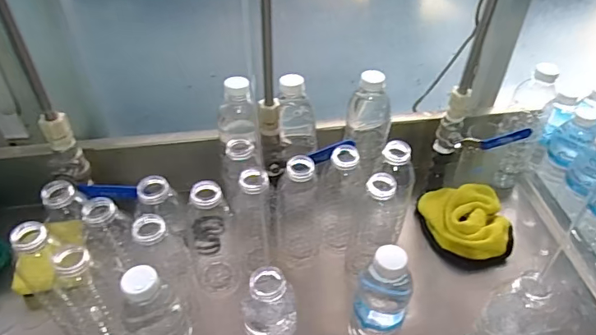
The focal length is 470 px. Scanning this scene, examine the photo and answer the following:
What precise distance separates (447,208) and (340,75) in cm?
27.0

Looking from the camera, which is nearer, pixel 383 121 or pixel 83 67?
pixel 383 121

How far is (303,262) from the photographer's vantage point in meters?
0.657

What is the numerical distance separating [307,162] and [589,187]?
0.438 m

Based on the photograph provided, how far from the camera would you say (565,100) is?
28.45 inches

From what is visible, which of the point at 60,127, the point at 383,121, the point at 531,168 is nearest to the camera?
the point at 60,127

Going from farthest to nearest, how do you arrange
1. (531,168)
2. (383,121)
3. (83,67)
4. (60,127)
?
(531,168), (83,67), (383,121), (60,127)

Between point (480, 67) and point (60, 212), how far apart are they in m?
0.631

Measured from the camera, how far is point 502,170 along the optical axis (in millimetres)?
745

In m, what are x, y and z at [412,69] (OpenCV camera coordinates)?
(0.189, -0.162, 0.760)

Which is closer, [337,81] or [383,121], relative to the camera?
[383,121]

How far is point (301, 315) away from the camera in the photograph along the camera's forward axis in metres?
0.651

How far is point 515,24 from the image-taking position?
66.7cm

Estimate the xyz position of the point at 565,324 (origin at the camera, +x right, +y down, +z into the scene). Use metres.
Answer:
(0.339, 0.199, 0.575)

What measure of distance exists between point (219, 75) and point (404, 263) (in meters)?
0.429

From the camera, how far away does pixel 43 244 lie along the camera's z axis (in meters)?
0.491

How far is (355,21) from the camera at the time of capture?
0.729m

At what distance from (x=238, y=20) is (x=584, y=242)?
0.600 m

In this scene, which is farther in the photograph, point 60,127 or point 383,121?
point 383,121

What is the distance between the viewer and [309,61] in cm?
74.5

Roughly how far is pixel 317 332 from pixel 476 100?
0.449 m

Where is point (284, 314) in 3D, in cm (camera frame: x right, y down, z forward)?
(-1.4, 14.5, 45.7)

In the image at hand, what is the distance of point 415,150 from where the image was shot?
766mm
